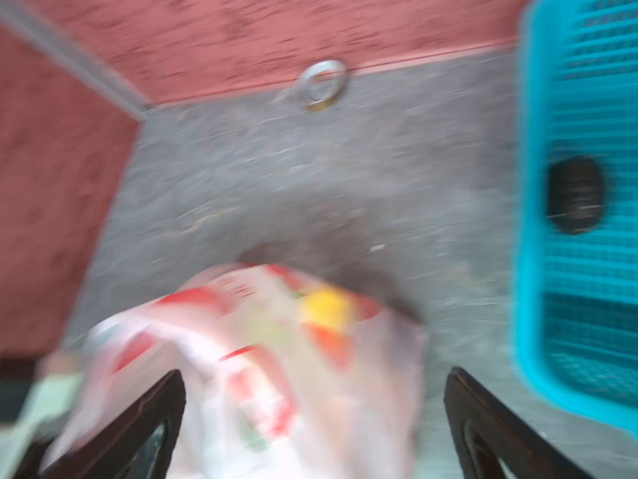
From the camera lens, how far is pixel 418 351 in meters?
0.303

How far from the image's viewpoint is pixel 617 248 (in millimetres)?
276

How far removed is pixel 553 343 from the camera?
274mm

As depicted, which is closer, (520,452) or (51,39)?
(520,452)

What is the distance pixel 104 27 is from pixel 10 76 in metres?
0.212

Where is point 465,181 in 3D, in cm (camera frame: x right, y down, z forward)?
(18.7, -7.0, 35.0)

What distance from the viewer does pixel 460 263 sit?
32.9 centimetres

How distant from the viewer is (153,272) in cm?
53.2

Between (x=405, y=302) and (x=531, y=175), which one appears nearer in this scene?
(x=531, y=175)

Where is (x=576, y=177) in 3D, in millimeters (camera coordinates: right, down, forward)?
(238, -54, 254)

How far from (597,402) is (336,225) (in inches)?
11.67

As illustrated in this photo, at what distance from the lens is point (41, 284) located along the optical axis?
1.939ft

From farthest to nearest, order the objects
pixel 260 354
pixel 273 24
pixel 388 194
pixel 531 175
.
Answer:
pixel 273 24 > pixel 388 194 > pixel 531 175 > pixel 260 354

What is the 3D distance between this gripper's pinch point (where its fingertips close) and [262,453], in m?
0.123

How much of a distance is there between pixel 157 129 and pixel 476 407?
2.646 feet

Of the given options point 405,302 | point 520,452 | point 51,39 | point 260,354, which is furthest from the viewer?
point 51,39

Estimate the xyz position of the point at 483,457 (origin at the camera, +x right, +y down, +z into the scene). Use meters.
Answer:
(0.048, 0.059, 0.081)

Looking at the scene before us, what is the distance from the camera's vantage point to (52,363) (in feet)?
0.610

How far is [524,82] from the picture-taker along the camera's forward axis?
9.82 inches

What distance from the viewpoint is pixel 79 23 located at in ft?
1.676

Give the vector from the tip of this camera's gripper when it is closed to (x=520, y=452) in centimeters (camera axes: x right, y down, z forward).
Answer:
(5.0, -0.3, -3.2)

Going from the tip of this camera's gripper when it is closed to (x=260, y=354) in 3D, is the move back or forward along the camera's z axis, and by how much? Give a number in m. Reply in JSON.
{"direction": "forward", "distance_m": 0.103}

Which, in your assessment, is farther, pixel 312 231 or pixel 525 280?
pixel 312 231

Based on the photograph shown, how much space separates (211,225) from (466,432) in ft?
1.627

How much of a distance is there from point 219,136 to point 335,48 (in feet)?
0.930

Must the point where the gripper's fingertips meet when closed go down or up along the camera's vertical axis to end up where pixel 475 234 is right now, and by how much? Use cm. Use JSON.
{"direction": "up", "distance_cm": 5.4}

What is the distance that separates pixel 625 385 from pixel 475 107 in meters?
0.314
